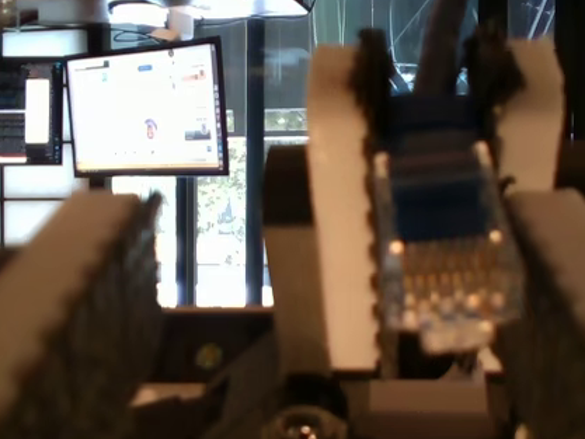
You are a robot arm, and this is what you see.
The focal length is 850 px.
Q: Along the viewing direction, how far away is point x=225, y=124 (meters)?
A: 2.01
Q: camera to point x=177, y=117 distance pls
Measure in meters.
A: 2.06
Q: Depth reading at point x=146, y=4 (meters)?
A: 2.02
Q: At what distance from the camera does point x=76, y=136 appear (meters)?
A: 2.22
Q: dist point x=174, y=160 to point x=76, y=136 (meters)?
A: 0.31
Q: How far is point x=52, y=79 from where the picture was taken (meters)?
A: 2.25
